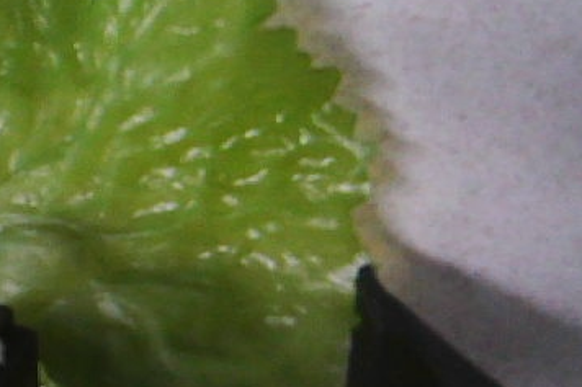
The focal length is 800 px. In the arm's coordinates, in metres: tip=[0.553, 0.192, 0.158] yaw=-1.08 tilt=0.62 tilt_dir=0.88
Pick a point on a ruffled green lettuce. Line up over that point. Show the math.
Ruffled green lettuce: pixel (61, 124)
Where the gripper would land: (210, 359)
Offset right in the image ≈ -0.025 m
Offset up in the image ≈ 0.040 m
Image right, in the arm's axes = (cos(yaw), sin(yaw)) = (cos(-1.08), sin(-1.08)) = (0.471, -0.882)
Image up, in the arm's axes = (-sin(yaw), cos(yaw)) = (0.882, 0.471)
Move = offset right × image right + offset up × image up = -0.025 × (0.471, -0.882) + 0.040 × (0.882, 0.471) = (0.024, 0.041) m
Target = tip + move = (0.553, 0.192) + (0.024, 0.041) = (0.577, 0.233) m
Distance to move = √(0.024² + 0.041²) = 0.048 m
Lined up already (within 0.02 m)? 0.048 ≥ 0.02, so no
